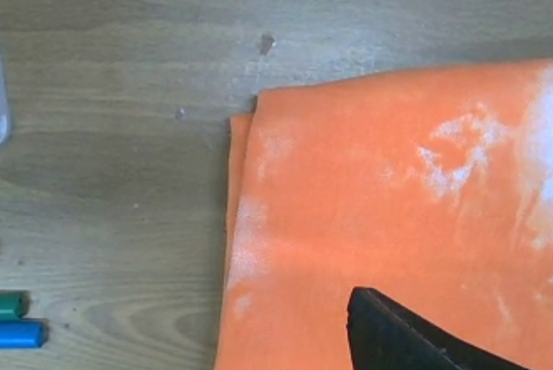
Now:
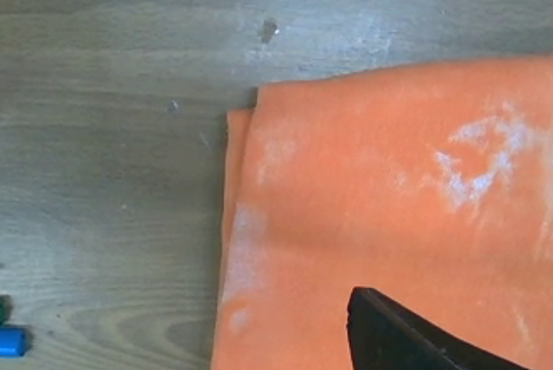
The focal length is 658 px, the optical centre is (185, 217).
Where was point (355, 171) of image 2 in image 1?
[346, 166]
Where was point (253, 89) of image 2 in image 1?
[252, 97]
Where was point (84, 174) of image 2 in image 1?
[98, 177]
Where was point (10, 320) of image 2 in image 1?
[29, 314]
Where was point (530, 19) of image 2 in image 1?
[502, 31]
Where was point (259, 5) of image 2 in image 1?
[258, 21]
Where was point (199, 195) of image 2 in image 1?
[204, 194]
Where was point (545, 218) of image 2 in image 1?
[519, 207]
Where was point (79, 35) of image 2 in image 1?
[94, 50]
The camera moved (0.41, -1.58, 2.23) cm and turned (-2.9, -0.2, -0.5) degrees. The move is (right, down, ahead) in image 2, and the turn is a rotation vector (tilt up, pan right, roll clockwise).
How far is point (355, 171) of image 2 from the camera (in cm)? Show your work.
Same point in image 1: (346, 166)
Lens distortion: small
With the camera's turn undone = (346, 166) rotated by (2.9, 0.2, 0.5) degrees = (350, 134)
Shift in y = 134 - 171 = -37 px
Pixels from centre = 134 - 217 = -83 px
Depth = (focal length * move down - pixels from centre * move ahead) / shift = (658 * (-1.58) - (-83) * 2.23) / (-37) = (-1039.64 - (-185.09)) / (-37) = -854.55 / (-37) = 23.1 cm
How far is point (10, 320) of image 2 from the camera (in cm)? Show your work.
Same point in image 1: (29, 314)
Lens distortion: small
With the camera's turn undone = (29, 314) rotated by (2.9, 0.2, 0.5) degrees = (32, 279)
Shift in y = 279 - 320 = -41 px
Pixels from centre = 279 - 217 = 62 px
Depth = (focal length * move down - pixels from centre * move ahead) / shift = (658 * (-1.58) - 62 * 2.23) / (-41) = (-1039.64 - 138.26) / (-41) = -1177.9 / (-41) = 28.7 cm
